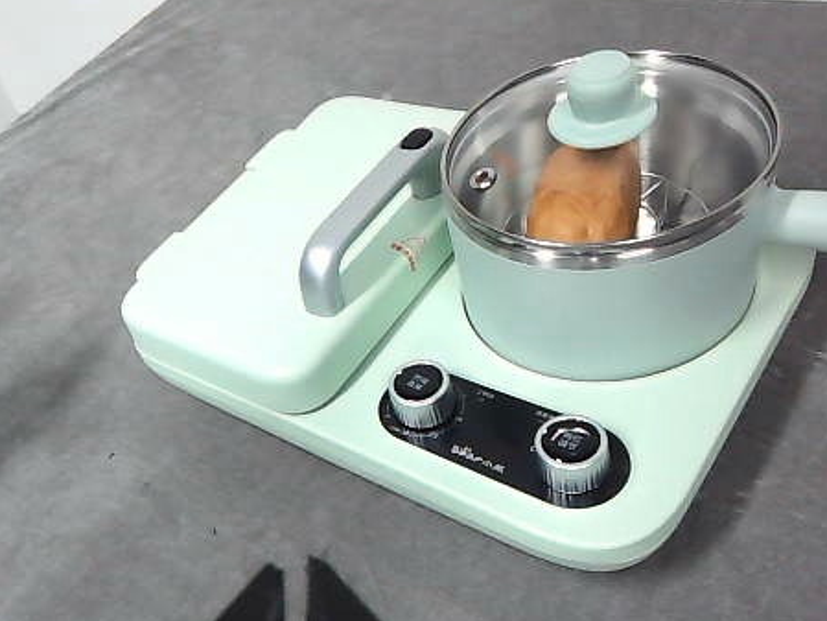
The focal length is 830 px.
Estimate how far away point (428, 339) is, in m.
0.48
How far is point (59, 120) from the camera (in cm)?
93.1
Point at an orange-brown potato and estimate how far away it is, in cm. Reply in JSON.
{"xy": [584, 201], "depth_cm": 40.0}
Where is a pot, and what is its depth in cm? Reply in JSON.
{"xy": [614, 310], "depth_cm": 39.1}
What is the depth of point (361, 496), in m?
0.49
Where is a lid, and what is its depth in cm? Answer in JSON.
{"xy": [704, 128], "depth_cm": 41.6}
